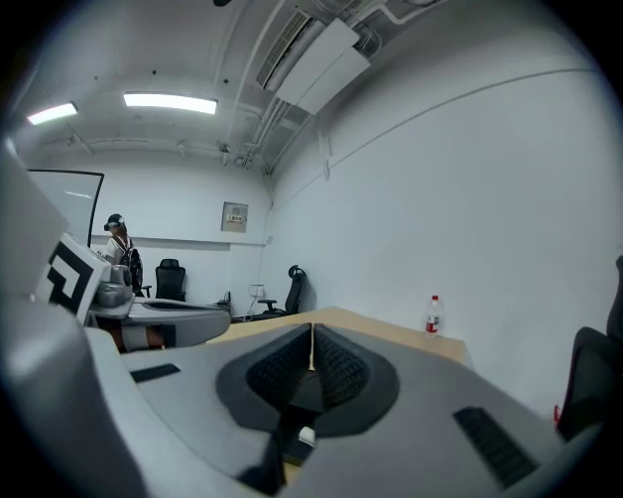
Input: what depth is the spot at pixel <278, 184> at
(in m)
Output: 2.793
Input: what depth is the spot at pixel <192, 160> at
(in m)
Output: 2.169
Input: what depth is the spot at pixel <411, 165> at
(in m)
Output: 0.793
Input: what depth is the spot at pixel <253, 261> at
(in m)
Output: 2.817
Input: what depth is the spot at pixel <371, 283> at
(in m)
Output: 1.023
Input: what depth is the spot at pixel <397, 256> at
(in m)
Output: 0.874
